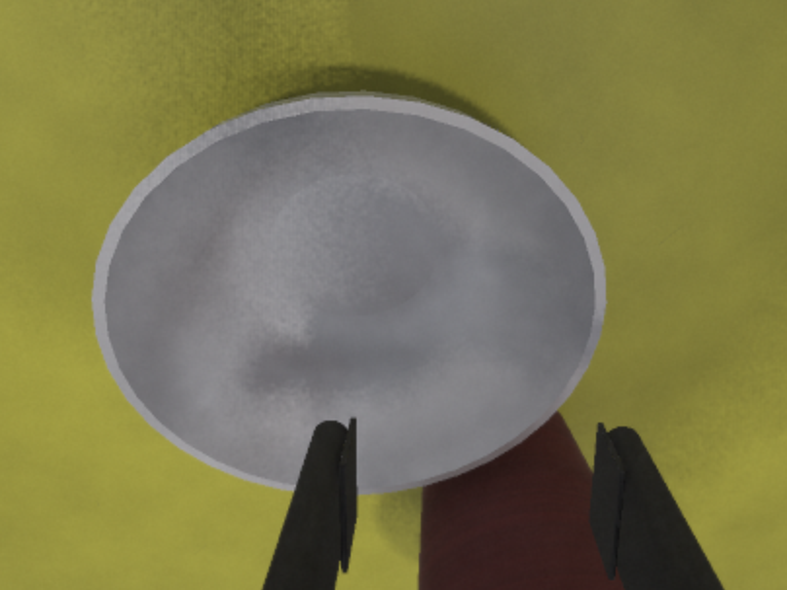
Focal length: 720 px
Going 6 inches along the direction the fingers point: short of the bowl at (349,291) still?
No

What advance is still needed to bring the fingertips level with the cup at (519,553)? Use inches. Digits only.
1.8

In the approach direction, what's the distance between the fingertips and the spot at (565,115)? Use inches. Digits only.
3.3

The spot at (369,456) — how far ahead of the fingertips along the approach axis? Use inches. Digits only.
3.1

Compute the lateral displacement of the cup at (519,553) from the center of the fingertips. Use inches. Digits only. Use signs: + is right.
+0.7

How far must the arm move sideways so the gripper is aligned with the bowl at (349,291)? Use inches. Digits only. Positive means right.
-1.4

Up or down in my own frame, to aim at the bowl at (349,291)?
up

